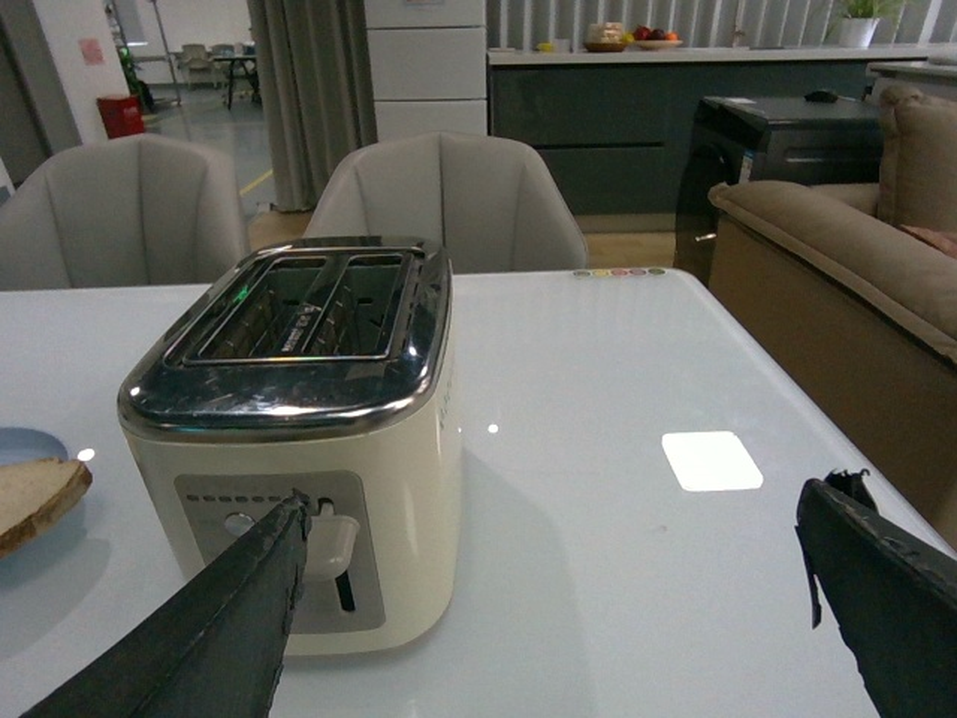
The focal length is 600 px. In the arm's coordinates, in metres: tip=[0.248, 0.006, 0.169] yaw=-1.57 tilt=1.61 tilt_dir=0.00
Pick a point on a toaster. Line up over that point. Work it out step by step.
Toaster: at (304, 380)
Where the gripper would land: below the picture
Offset right in the picture ≈ -0.089 m
Offset up in the picture ≈ 0.157 m
Picture right, in the arm's axes = (cos(yaw), sin(yaw)) = (cos(-1.57), sin(-1.57)) = (0.001, -1.000)
Picture up, in the arm's axes = (-sin(yaw), cos(yaw)) = (1.000, 0.001)
Move = offset right × picture right + offset up × picture up = -0.089 × (0.001, -1.000) + 0.157 × (1.000, 0.001) = (0.157, 0.089) m
Target = tip + move = (0.248, 0.006) + (0.157, 0.089) = (0.405, 0.095) m
Length of the move = √(0.157² + 0.089²) = 0.180 m
Lined up to begin with (within 0.02 m)? 0.180 ≥ 0.02, so no
